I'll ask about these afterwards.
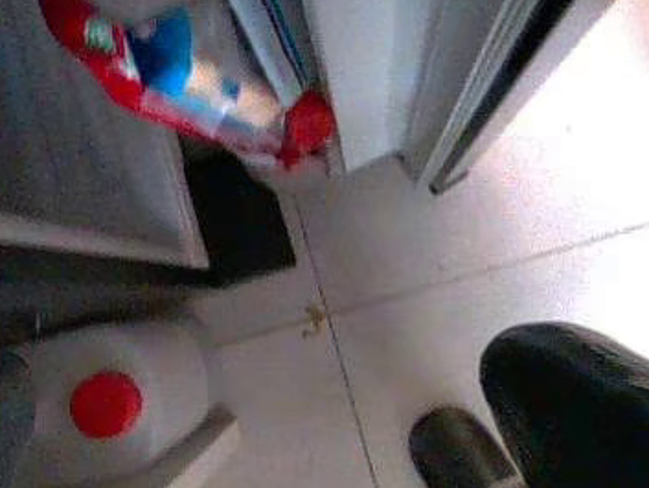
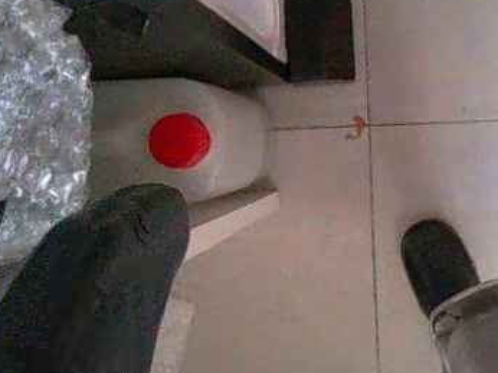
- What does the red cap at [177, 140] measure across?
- Approx. 4.9 cm
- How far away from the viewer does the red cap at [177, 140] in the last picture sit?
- Approx. 45.9 cm
